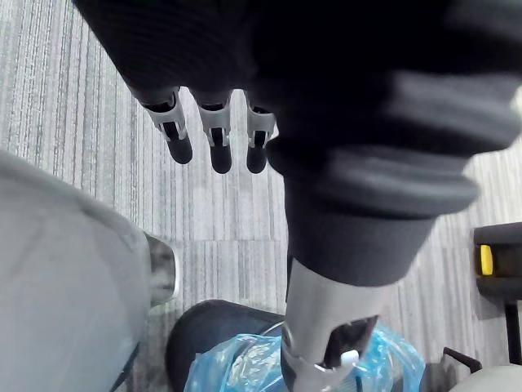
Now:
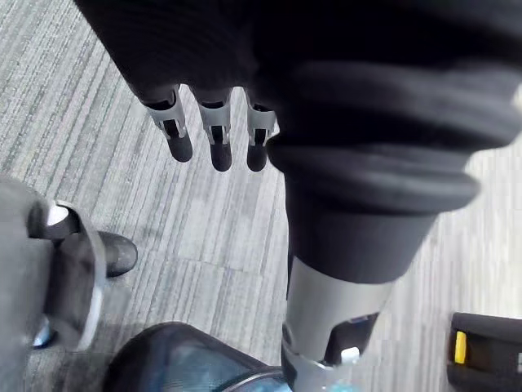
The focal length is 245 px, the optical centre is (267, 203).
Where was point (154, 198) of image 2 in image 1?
[160, 197]
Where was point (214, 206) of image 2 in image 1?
[214, 190]
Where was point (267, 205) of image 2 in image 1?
[263, 176]
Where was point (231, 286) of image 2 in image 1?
[247, 254]
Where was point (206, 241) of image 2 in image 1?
[216, 221]
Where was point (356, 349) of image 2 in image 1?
on the gripper
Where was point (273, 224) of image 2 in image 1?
[272, 193]
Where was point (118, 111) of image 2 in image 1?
[107, 129]
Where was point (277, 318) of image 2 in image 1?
hidden
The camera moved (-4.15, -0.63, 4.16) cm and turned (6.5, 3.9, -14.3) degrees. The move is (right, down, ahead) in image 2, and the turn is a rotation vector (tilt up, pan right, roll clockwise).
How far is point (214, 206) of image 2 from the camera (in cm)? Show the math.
Same point in image 1: (214, 190)
Lens distortion: small
Corrected for the turn = (214, 190) rotated by (-6.5, -3.9, 14.3) degrees = (198, 203)
Disparity in x = 198 - 214 = -16 px
Pixels from centre = 198 - 267 = -69 px
Depth = (focal length × move right - pixels from centre × move ahead) / disparity = (245 × (-4.15) - (-69) × 4.16) / (-16) = (-1016.75 - (-287.04)) / (-16) = -729.71 / (-16) = 45.6 cm
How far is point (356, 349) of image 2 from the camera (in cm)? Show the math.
Same point in image 1: it moves with the camera, so can't triangulate
Depth by eye ≈ 7.8 cm
